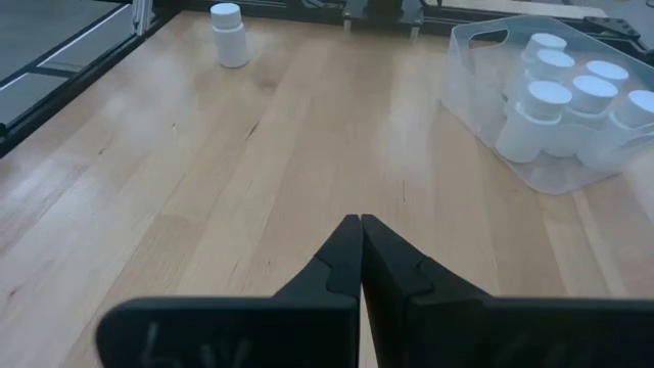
Input: Calculate the distance from the point at 632,169 to the point at 506,232.
a) 3in b) 7in
Output: b
Input: What's the camera's distance to the point at 363,317?
a) 4in b) 9in
Output: b
Input: Which one is farther, camera-wise: the point at 75,99 or the point at 577,110?
a) the point at 75,99 b) the point at 577,110
Output: a
Input: Report the depth value at the point at 506,232.
a) 6in b) 11in
Output: b
Input: Estimate the camera's range to the point at 308,122.
a) 8in b) 15in c) 2in d) 4in
Output: b
